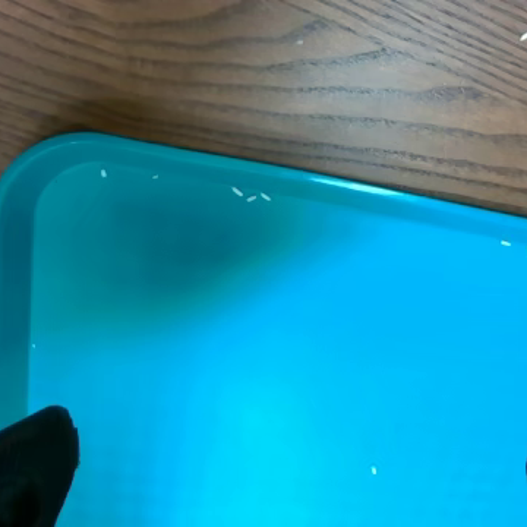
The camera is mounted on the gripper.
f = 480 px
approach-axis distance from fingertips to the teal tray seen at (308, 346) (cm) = 15.3
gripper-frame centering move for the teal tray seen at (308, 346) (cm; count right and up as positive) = (0.2, -8.9)
